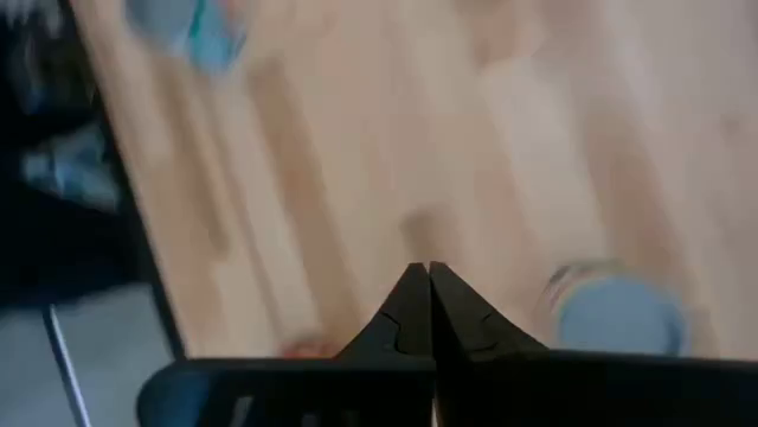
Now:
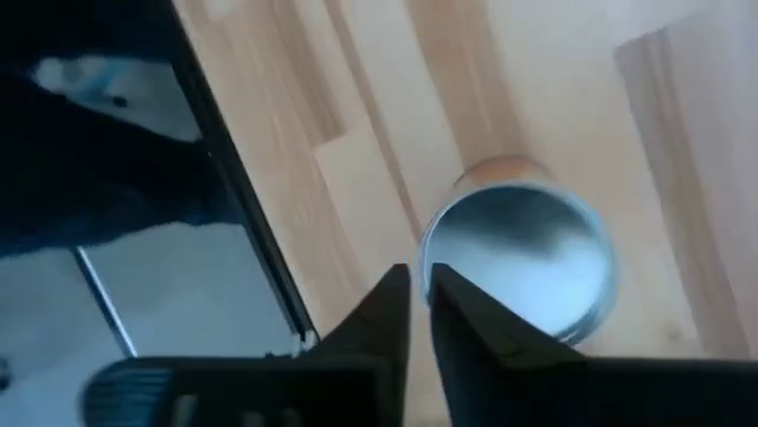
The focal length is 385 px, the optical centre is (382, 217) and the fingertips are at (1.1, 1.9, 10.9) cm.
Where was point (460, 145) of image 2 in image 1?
[312, 289]
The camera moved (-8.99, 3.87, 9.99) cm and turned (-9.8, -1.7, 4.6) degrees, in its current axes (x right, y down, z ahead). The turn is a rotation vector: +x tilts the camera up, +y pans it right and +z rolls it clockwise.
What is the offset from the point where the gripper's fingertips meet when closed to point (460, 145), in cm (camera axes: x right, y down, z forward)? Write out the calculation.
In image 1: (312, 289)
Lens distortion: small
Without the rotation = (312, 289) rotated by (9.8, 1.7, -4.6) degrees = (328, 227)
Shift in x = 328 - 460 = -132 px
Pixels from centre = 328 - 382 = -54 px
Depth = (focal length * move right - pixels from centre * move ahead) / shift = (385 * (-8.99) - (-54) * 9.99) / (-132) = (-3461.15 - (-539.46)) / (-132) = -2921.69 / (-132) = 22.1 cm
Right of the camera = (x - centre x) * depth / focal length = (460 - 382) * 22.1 / 385 = 4.5 cm
Down from the camera = (y - centre y) * depth / focal length = (145 - 217) * 22.1 / 385 = -4.1 cm
Offset = (right, down, depth) - fingertips = (4.5, -4.1, 22.1) - (1.1, 1.9, 10.9) = (3.4, -6.0, 11.2) cm
Would closing now pinch that exact spot? no
